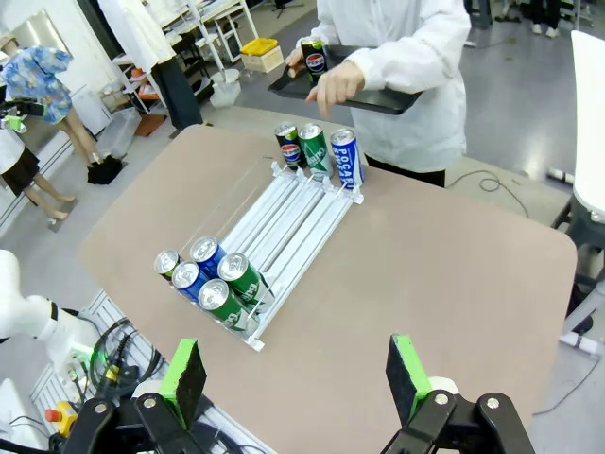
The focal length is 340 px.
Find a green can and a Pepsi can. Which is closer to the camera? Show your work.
Green can: pixel (217, 298), depth ≈ 49.8 cm
Pepsi can: pixel (286, 132), depth ≈ 73.1 cm
Comparison: 49.8 < 73.1
Closer: green can
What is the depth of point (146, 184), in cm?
98.2
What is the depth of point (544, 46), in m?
2.414
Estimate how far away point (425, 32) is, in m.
0.560
